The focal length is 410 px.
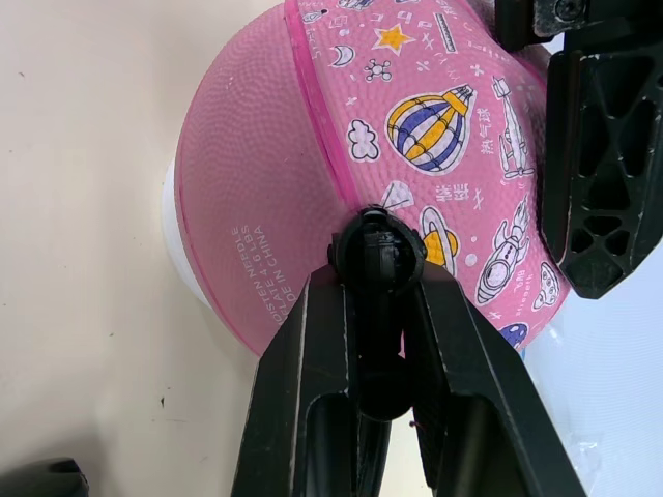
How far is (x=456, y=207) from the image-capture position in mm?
107

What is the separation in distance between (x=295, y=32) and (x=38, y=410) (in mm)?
172

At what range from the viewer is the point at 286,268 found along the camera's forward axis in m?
0.116

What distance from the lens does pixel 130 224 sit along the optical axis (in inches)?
7.76

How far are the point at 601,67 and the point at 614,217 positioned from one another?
0.131 ft

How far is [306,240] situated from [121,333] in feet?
0.422

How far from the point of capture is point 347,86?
0.340ft

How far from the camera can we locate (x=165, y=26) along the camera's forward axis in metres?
0.223

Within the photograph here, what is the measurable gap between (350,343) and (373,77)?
71 millimetres

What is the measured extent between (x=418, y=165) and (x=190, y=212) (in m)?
0.080

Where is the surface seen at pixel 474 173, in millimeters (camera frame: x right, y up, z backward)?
(39, 19, -108)

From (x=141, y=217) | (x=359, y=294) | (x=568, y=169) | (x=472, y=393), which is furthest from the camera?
(x=141, y=217)

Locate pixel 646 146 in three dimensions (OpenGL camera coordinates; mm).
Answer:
(77, 24, -96)

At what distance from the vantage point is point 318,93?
104 mm

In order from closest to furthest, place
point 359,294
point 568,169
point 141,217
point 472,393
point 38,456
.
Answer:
point 472,393 → point 359,294 → point 568,169 → point 38,456 → point 141,217

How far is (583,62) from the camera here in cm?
9.4

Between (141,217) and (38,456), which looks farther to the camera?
(141,217)

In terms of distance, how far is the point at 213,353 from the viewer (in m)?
0.226

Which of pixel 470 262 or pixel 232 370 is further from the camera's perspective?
pixel 232 370

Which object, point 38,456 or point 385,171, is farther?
point 38,456

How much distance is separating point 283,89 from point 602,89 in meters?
0.079

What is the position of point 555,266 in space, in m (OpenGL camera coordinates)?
(0.072, -0.007, -0.128)

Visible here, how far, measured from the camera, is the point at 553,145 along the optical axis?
106 mm
